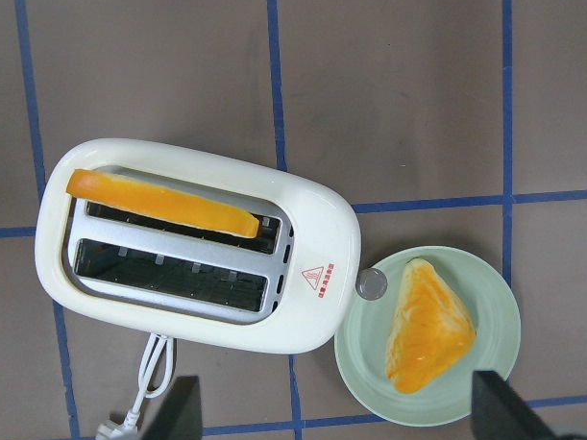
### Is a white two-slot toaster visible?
yes

